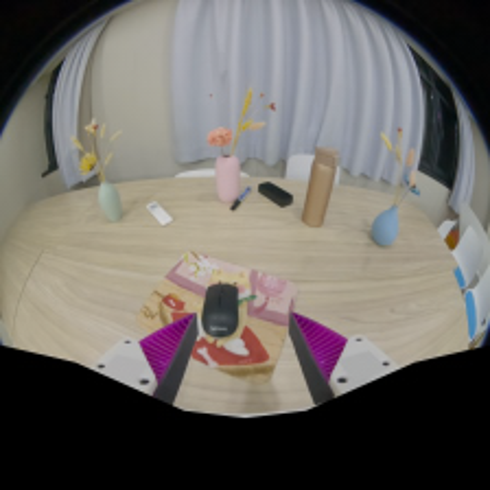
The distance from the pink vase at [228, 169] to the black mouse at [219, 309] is 0.37 metres.
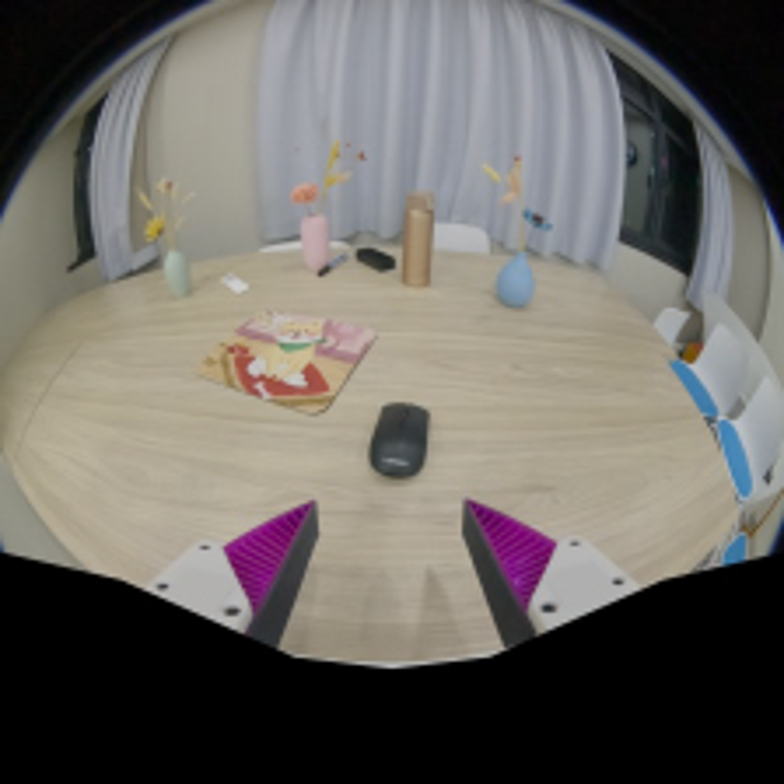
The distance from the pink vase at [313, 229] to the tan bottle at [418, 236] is 0.26 metres.
